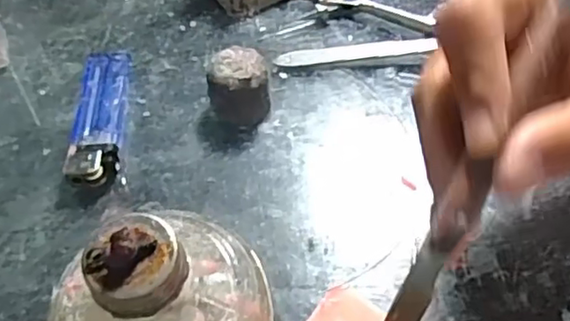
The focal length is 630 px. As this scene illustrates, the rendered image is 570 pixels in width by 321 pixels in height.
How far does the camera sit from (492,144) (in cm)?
17.3

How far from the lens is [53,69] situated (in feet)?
1.141

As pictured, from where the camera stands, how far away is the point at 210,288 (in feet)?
0.687

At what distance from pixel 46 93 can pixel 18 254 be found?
0.097 metres

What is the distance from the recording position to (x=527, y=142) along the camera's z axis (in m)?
0.176

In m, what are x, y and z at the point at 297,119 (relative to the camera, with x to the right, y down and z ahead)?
(0.006, -0.021, 0.318)

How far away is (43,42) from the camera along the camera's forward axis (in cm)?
36.0

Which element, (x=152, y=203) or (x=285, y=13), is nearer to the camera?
(x=152, y=203)

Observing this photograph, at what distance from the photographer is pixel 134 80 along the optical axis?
33.6 cm

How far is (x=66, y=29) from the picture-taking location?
14.41 inches

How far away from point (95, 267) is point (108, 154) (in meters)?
0.116

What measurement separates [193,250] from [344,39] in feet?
0.599

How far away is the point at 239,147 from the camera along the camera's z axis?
0.309 metres

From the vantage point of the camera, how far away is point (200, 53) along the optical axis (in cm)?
35.1

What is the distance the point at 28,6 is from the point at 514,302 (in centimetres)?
31.8

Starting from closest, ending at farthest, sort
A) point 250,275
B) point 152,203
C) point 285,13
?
point 250,275 → point 152,203 → point 285,13

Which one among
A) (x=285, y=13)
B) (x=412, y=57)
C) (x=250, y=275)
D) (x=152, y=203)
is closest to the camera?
(x=250, y=275)

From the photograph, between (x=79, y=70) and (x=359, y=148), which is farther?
(x=79, y=70)

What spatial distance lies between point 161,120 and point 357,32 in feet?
0.401

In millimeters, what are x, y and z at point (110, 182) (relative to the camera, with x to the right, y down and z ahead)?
(-82, 10, 298)

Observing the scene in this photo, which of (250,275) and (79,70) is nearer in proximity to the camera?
(250,275)

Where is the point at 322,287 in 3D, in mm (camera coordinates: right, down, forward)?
(15, 52, 262)

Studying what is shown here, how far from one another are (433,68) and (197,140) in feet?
0.485
